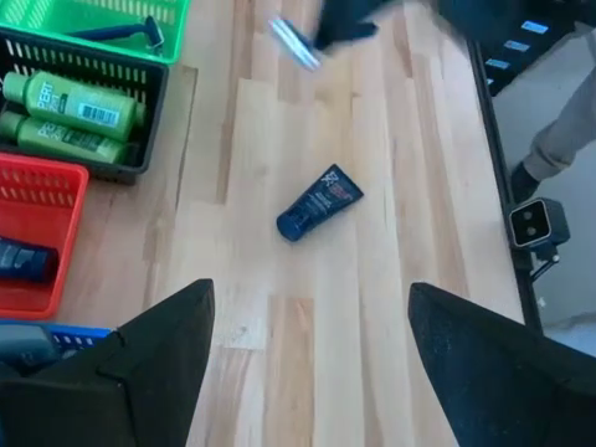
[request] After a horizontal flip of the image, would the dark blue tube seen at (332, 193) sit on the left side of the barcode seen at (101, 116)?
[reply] yes
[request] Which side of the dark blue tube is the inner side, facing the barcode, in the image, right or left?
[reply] left
